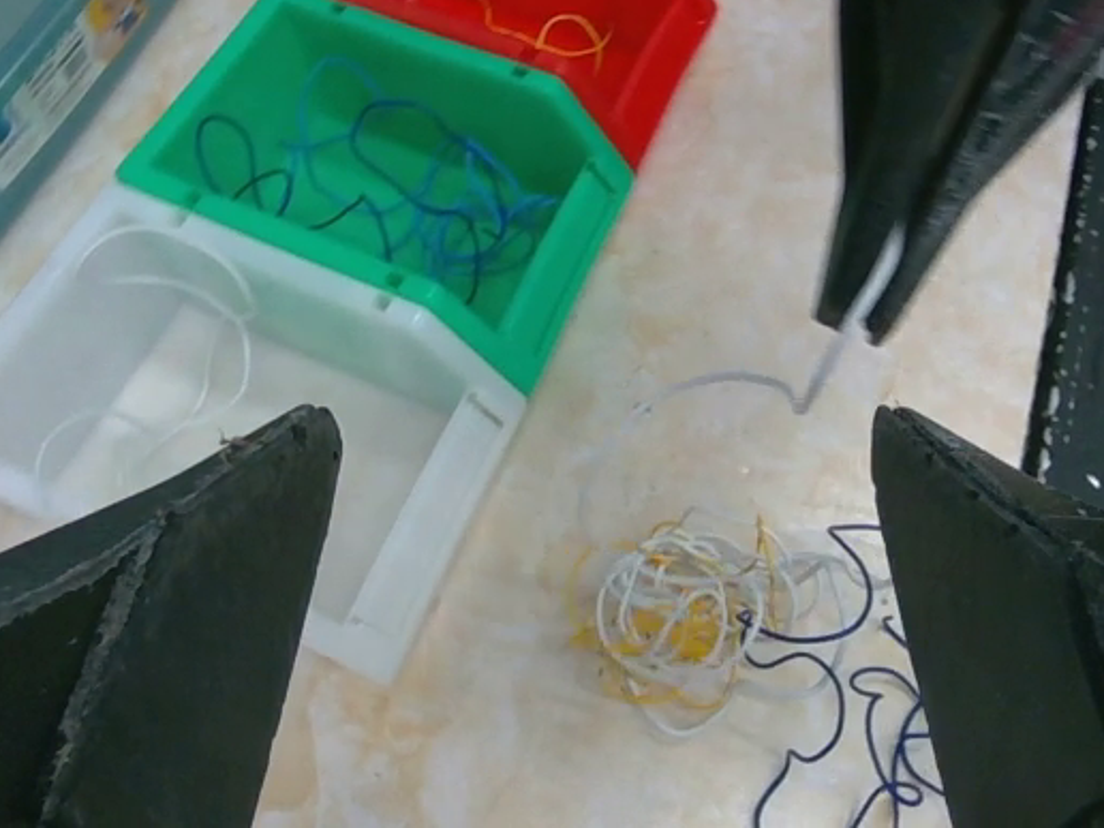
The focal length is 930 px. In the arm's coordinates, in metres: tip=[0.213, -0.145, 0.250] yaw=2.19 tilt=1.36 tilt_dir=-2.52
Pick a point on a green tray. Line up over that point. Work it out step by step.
Green tray: at (501, 101)
Going straight down, the gripper lands at: (620, 652)
Offset right in the image ~ -0.049 m
Offset up in the image ~ 0.217 m
Image right, in the arm's axes = (cos(yaw), sin(yaw)) = (cos(2.19), sin(2.19)) = (-0.580, 0.814)
Image up, in the arm's axes = (-sin(yaw), cos(yaw)) = (-0.814, -0.580)
Move = offset right * image right + offset up * image up = -0.049 * (-0.580, 0.814) + 0.217 * (-0.814, -0.580) = (-0.148, -0.166) m
Goal = tip + move = (0.213, -0.145) + (-0.148, -0.166) = (0.065, -0.311) m
Length of the move = sqrt((-0.148)**2 + (-0.166)**2) = 0.222 m
Lined up before moving (within 0.02 m)? 0.222 >= 0.02, so no
